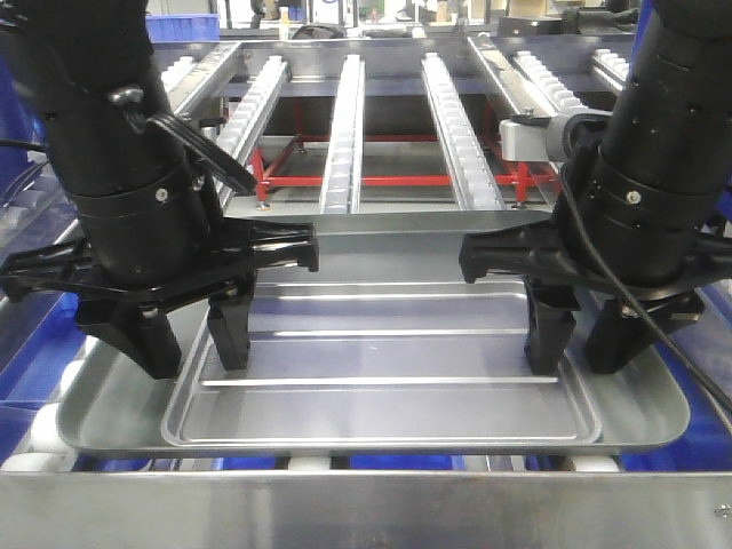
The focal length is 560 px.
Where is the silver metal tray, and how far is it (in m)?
(324, 363), 0.356 m
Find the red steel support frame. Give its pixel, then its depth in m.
(509, 162), 0.333 m
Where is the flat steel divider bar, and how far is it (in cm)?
(528, 98), 74.5 cm
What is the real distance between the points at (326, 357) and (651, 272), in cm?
19.4
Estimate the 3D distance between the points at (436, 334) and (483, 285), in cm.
5.9
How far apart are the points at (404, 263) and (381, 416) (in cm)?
16.4
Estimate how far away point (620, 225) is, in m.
0.261
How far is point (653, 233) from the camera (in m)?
0.255
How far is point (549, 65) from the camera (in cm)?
110.4
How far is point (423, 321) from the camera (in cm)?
38.7
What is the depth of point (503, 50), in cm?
109.3
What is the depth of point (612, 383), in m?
0.340
